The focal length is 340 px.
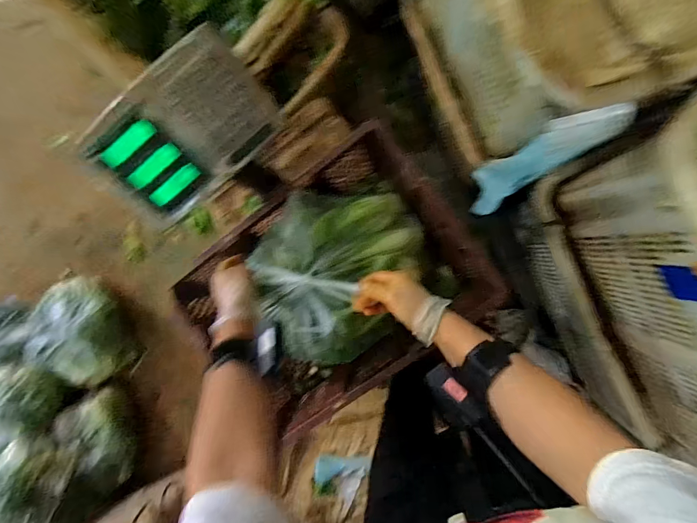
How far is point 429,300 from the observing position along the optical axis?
0.436 metres

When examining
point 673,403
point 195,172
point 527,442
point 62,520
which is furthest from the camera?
point 62,520

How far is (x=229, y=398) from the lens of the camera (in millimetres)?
358

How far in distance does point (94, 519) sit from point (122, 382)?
440mm

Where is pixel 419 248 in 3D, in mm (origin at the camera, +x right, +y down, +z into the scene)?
(122, -23, 589)

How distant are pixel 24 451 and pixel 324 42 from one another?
159.2 cm

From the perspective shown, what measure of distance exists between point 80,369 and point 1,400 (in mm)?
249

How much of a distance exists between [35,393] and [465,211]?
5.222 feet

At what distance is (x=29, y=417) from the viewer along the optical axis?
3.817ft

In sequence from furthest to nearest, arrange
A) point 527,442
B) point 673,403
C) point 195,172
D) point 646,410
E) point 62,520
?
point 62,520
point 646,410
point 673,403
point 195,172
point 527,442

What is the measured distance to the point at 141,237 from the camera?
131.4cm

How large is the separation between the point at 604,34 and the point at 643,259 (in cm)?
30.9

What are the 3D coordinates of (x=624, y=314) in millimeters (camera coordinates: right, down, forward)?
(481, 92, 592)

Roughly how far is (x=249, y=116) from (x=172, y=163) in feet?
0.398

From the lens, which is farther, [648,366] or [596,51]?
[648,366]

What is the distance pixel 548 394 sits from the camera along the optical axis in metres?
0.339

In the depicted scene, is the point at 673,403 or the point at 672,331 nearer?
the point at 672,331

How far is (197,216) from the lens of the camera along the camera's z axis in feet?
4.106

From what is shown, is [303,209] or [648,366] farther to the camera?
[648,366]

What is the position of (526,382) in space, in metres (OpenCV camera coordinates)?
(0.184, 0.125, 0.351)

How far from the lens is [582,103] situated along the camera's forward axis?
35.2cm

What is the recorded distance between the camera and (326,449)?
1.276m

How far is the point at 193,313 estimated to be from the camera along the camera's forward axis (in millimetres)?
630
